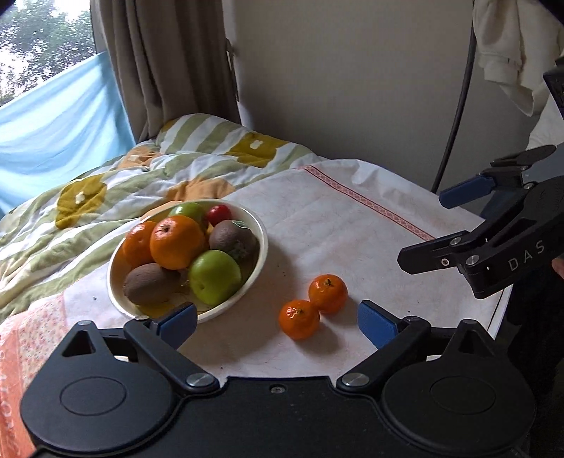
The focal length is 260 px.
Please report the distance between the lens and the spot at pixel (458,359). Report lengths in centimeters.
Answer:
6.1 centimeters
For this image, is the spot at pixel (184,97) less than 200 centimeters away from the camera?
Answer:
yep
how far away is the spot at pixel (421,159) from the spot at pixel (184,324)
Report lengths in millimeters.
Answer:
887 millimeters
